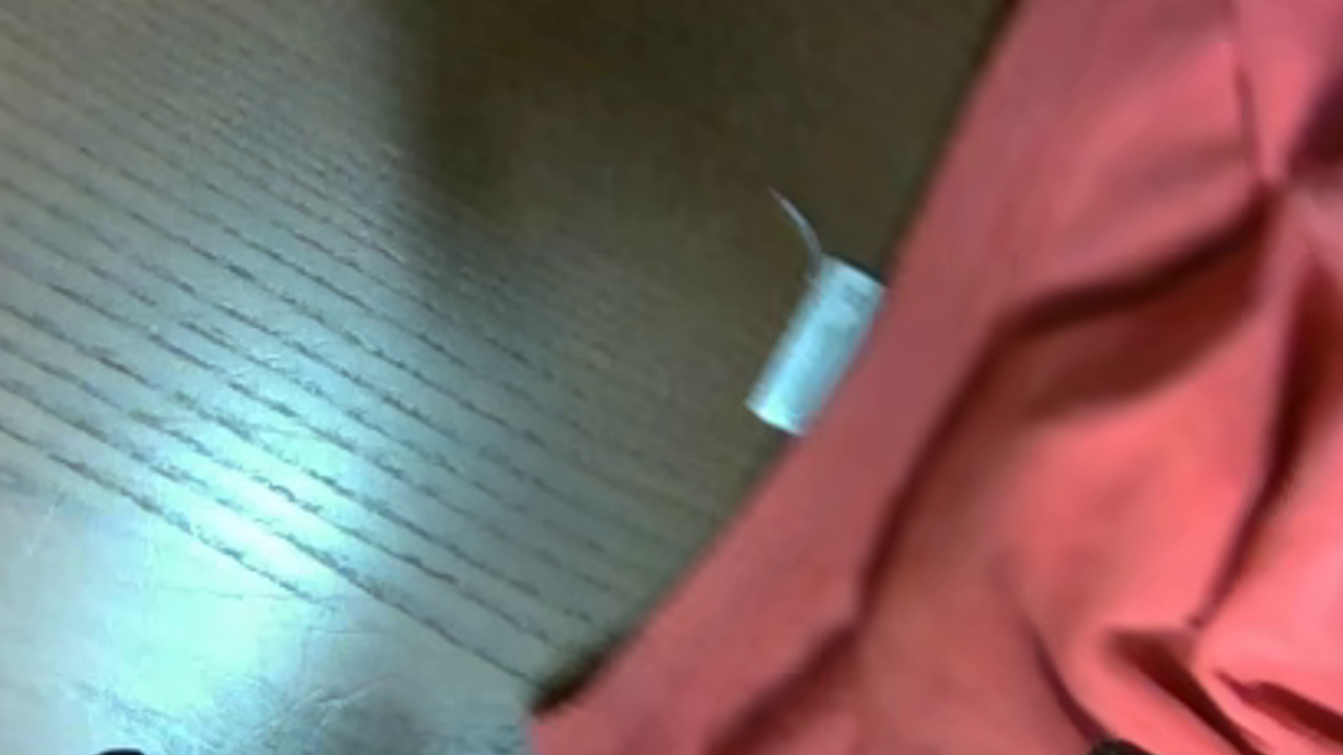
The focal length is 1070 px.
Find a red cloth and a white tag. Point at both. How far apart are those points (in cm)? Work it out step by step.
Red cloth: pixel (1170, 517), depth: about 18.8 cm
White tag: pixel (842, 303), depth: about 19.6 cm
Gap across the image: about 6.9 cm
Depth gap = 19.6 - 18.8 = 0.8 cm
Straight-line distance = sqrt(gap across the image^2 + depth gap^2) = sqrt(6.9^2 + 0.8^2) = 6.9 cm
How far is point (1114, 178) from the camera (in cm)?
18.6
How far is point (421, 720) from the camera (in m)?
0.21
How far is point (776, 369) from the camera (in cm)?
19.9
